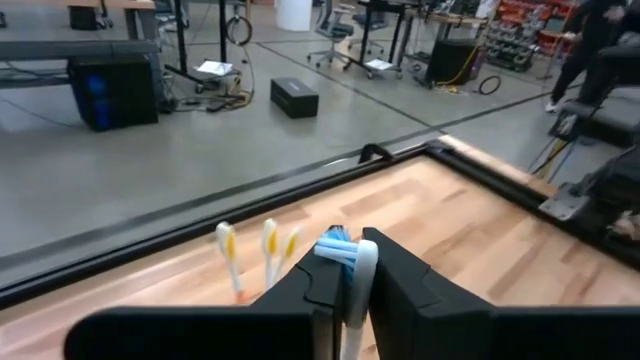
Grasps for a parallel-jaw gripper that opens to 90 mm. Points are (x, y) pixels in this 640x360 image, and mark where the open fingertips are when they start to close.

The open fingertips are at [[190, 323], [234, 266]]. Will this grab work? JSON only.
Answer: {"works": false, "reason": "finger_hits_object"}

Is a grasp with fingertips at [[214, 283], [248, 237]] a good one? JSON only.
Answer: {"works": true}

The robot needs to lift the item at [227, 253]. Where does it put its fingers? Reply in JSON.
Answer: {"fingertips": [[208, 263], [245, 248]]}

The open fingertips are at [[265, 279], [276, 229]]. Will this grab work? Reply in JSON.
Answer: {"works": true}

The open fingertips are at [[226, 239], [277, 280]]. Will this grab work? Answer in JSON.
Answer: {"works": false, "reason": "slips"}

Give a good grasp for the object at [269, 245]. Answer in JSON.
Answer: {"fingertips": [[250, 253], [307, 256]]}

